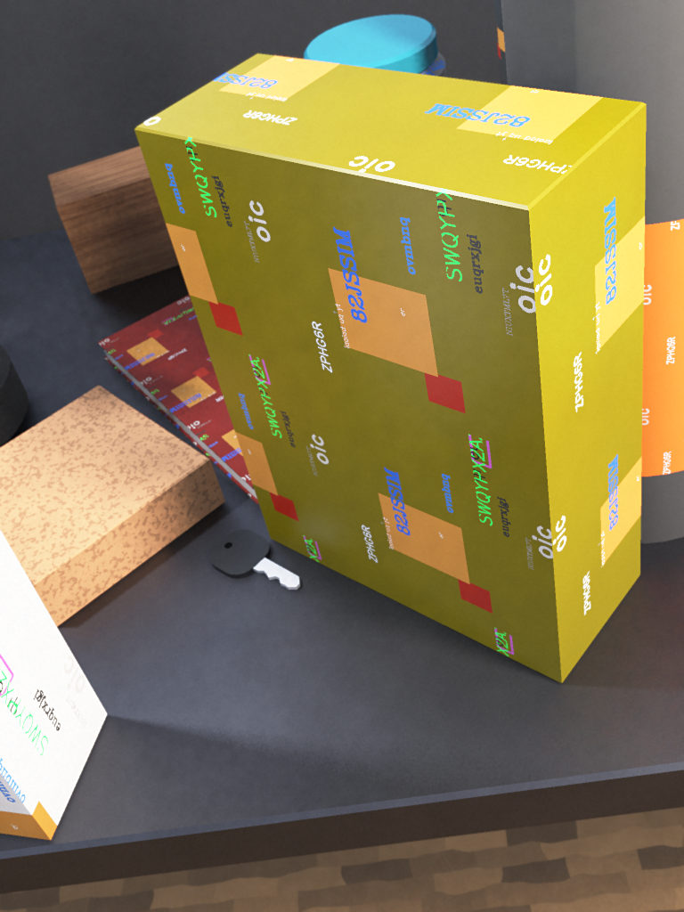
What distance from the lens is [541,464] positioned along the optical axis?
1.050 ft

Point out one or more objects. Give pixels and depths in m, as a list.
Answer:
- box [426,331]: 0.316 m

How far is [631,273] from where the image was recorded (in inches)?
12.67

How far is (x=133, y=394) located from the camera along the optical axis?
592mm

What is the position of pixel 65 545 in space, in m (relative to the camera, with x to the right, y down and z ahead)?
(-0.125, 0.040, 0.461)

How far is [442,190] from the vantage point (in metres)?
0.276

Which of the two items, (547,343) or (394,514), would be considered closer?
(547,343)

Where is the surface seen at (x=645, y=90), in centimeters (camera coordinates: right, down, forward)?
(9.1, -11.0, 30.8)

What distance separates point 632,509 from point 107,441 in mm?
260

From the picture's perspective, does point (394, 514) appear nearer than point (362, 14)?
Yes

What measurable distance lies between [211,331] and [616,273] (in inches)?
6.30

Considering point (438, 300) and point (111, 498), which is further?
point (111, 498)

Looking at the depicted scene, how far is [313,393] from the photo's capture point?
1.243ft

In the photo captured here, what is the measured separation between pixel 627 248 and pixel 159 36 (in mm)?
822

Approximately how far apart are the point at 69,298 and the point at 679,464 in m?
0.438

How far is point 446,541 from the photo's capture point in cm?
38.4

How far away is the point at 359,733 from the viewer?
1.295 feet

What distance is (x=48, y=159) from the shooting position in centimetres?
108.8
